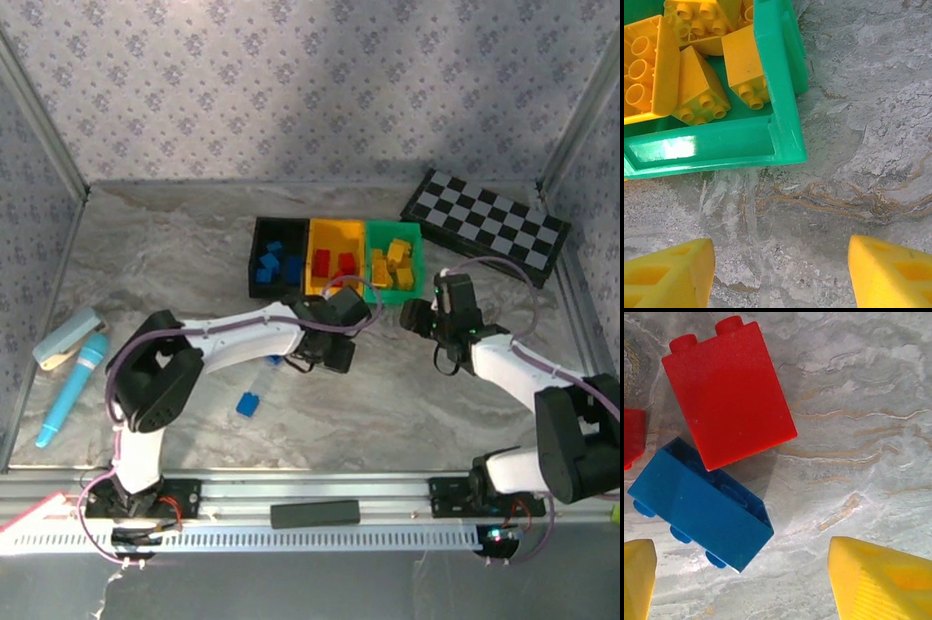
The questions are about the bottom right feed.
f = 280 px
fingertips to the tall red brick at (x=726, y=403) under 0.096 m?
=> yes
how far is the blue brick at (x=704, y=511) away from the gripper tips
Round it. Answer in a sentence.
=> The separation between the fingertips and the blue brick at (x=704, y=511) measures 0.02 m.
